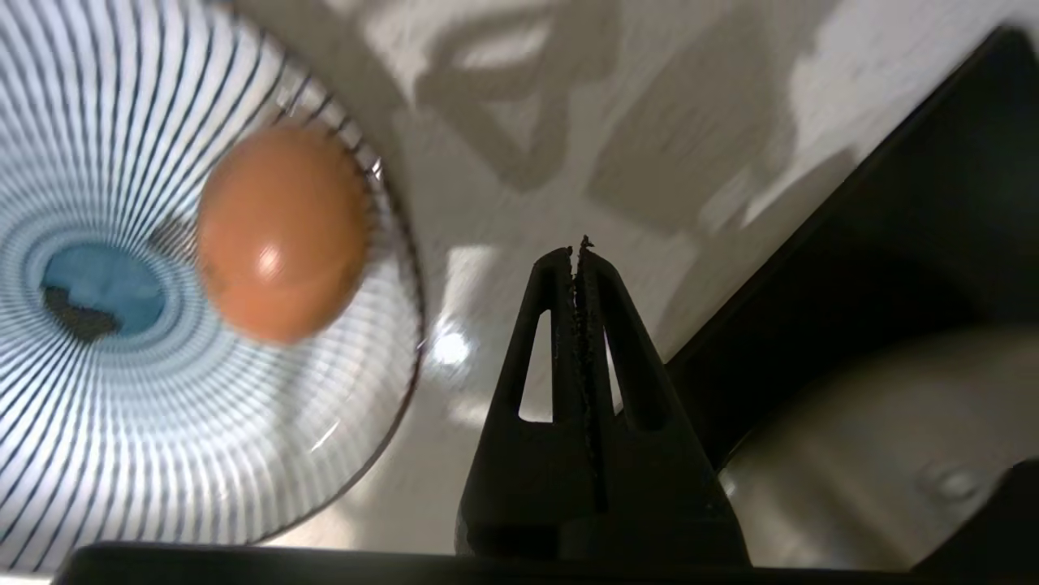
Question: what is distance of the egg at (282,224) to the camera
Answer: 12.9 centimetres

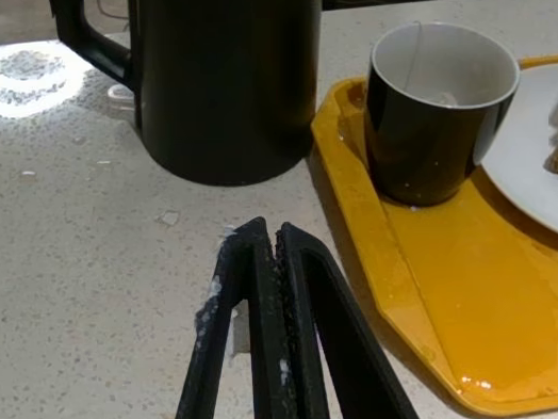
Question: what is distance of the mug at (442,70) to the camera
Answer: 46.9 centimetres

